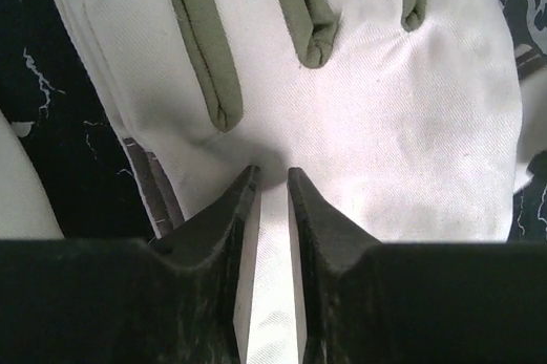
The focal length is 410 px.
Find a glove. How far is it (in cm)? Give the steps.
Location: (280, 20)
Opposite edges: (113, 128), (512, 51)
Size in the image = √((512 - 113)² + (128 - 51)²) = 406 px
Actual size ≈ 13.6 cm
Depth = focal length × actual size / size in the image = 410 × 13.6 / 406 = 13.7 cm
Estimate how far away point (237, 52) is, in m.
0.133
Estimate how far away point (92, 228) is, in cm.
13.6
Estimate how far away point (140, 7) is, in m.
0.116
